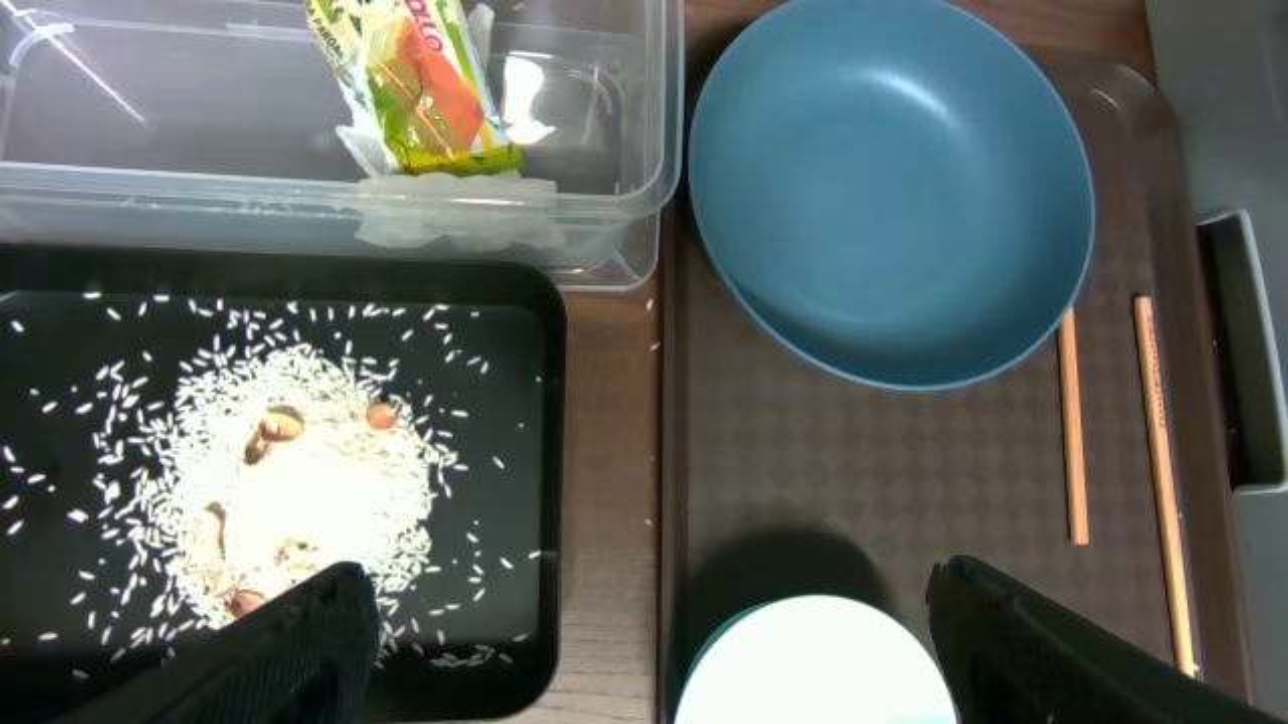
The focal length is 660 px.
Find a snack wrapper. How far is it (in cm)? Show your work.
Position in the image: (395, 43)
Opposite edges: (349, 102), (482, 64)
Span in the image = sqrt((482 - 349)^2 + (102 - 64)^2) = 138 px
Actual span: about 5.6 cm
Depth = focal length * actual span / span in the image = 660 * 5.6 / 138 = 26.8 cm
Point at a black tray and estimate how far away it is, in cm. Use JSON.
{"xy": [73, 340], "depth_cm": 29.2}
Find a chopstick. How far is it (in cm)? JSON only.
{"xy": [1142, 304], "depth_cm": 35.9}
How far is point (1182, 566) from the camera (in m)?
0.337
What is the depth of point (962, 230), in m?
0.354
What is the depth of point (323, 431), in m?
0.298
